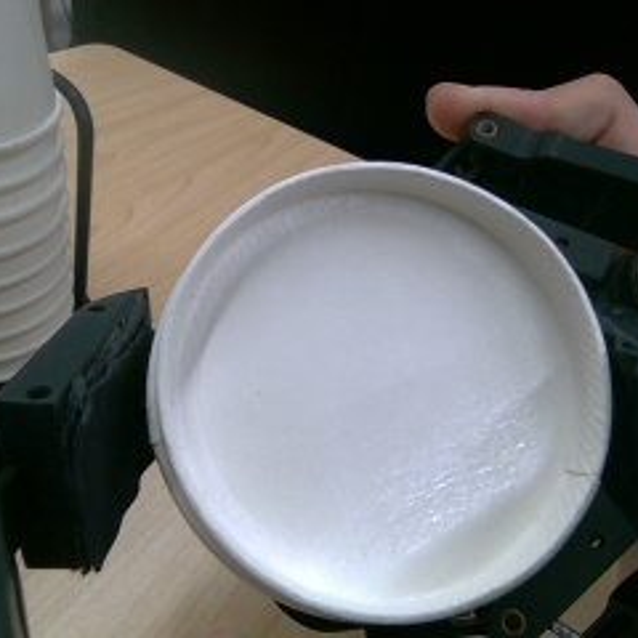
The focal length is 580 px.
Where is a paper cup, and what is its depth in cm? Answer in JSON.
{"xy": [381, 376], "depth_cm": 8.9}
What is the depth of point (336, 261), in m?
0.090
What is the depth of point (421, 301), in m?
0.091
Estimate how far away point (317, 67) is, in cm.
110.2
